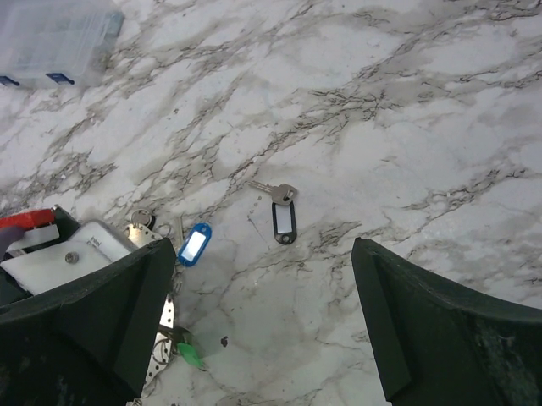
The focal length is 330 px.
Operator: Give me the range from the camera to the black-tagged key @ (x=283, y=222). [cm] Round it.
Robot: The camera is 32 cm from the black-tagged key @ (x=283, y=222).
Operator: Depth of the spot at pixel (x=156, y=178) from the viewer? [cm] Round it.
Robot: About 39 cm.
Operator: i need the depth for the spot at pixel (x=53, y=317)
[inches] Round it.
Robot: I'd estimate 3 in.
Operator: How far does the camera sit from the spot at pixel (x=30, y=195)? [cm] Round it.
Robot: It's roughly 46 cm from the lens.
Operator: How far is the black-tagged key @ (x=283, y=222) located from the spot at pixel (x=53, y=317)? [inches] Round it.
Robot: About 10 in, straight-line.
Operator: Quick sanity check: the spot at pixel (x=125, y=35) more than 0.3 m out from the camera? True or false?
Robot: true
